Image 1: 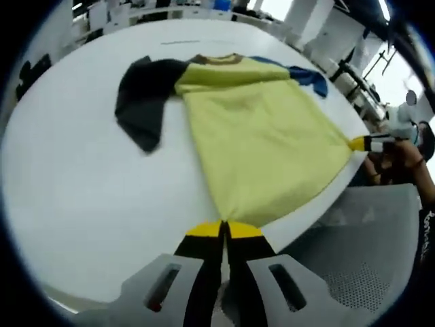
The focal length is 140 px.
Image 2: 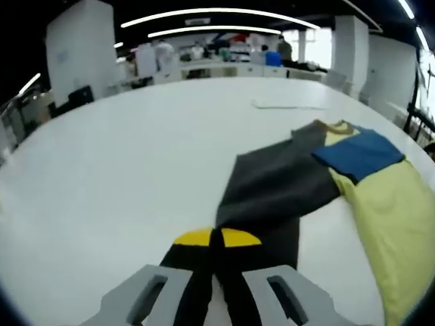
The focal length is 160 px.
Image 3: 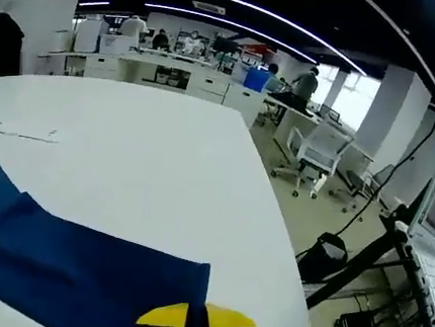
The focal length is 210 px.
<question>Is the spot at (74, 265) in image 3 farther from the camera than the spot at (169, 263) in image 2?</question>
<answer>Yes</answer>
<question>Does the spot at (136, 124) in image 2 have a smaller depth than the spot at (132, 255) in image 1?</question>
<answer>No</answer>
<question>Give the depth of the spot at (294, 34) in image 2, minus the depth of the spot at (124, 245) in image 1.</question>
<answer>400.6 centimeters</answer>
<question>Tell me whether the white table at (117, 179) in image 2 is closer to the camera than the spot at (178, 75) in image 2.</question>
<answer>Yes</answer>
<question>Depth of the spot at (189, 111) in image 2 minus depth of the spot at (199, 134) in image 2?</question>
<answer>10.6 centimeters</answer>
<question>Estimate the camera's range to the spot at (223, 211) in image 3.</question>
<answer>32.7 centimeters</answer>
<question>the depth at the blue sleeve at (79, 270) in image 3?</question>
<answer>15.8 centimeters</answer>
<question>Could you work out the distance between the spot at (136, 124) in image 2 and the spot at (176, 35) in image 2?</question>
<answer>660.0 centimeters</answer>
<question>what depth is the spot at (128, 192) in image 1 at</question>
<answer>13.6 centimeters</answer>
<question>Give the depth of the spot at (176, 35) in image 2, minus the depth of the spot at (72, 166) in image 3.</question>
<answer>434.8 centimeters</answer>
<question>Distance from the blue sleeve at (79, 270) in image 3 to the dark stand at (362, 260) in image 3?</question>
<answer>53.5 centimeters</answer>
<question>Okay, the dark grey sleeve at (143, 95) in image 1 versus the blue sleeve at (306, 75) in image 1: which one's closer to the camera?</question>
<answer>The dark grey sleeve</answer>
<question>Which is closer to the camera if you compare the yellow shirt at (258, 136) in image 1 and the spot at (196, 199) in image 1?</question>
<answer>The spot at (196, 199) in image 1</answer>
